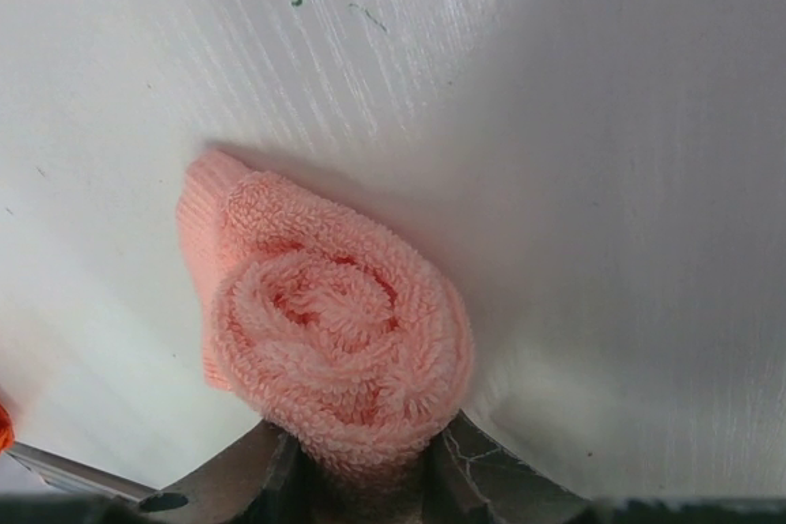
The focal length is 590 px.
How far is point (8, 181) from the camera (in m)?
0.197
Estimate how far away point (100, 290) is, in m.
0.229
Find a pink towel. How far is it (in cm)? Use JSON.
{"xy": [339, 347], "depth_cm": 12.2}
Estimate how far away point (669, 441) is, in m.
0.149
